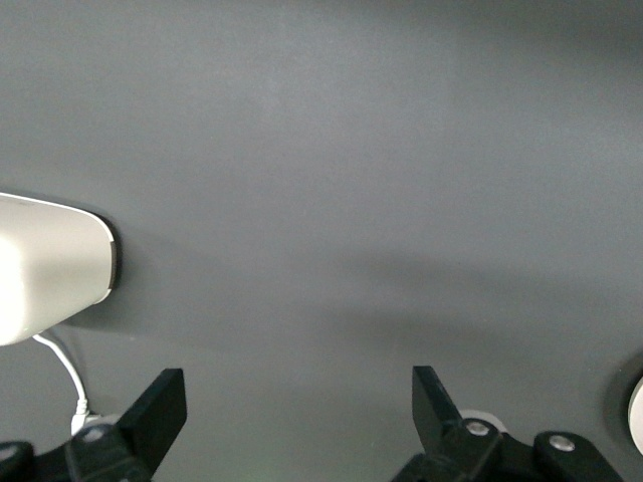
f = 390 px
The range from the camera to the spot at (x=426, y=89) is 46.1 centimeters.
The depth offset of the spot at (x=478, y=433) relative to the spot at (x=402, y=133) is -37.1 centimeters.
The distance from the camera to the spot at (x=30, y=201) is 52.5 centimeters.
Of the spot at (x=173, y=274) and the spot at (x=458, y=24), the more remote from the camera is the spot at (x=173, y=274).
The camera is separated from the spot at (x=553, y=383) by 52.5 centimeters.
